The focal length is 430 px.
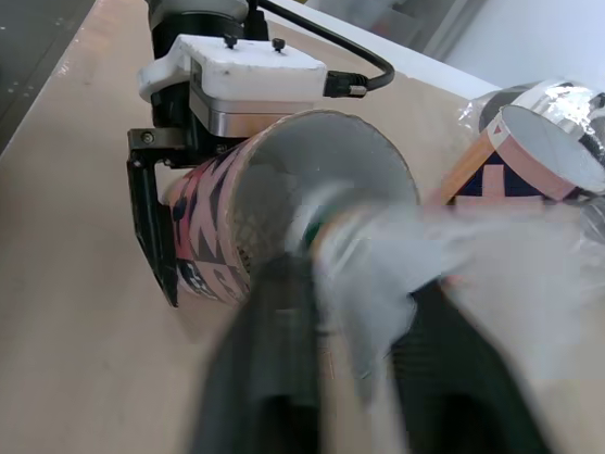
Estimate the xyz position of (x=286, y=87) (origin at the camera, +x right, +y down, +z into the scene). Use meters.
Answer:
(-0.006, -0.048, 0.145)

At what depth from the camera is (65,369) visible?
189 mm

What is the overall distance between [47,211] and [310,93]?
17.5 centimetres

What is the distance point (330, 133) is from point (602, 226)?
0.39 metres

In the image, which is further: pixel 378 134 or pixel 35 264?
pixel 35 264

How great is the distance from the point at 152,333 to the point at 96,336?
26 mm

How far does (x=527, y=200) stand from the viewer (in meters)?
0.21

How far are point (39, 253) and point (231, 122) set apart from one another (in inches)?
5.65

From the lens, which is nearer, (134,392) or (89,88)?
(134,392)

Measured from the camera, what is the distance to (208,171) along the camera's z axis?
14.3 centimetres

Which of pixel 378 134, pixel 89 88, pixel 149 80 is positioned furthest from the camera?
pixel 89 88

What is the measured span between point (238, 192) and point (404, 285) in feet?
0.23

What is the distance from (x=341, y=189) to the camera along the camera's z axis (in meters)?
0.13

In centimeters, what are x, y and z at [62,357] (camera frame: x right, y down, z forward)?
(-10.9, 5.9, 19.1)

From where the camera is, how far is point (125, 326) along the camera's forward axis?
0.693ft

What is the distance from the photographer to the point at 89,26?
0.37 meters

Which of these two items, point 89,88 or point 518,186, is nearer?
point 518,186

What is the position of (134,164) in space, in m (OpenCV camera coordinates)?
(-0.075, -0.028, 0.188)

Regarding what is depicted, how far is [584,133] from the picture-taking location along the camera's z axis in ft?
1.45

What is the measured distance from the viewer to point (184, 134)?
0.19 meters

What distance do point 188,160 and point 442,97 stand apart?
50.6 cm

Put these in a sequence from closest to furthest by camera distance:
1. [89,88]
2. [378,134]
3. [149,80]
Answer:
1. [378,134]
2. [149,80]
3. [89,88]

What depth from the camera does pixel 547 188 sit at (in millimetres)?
201
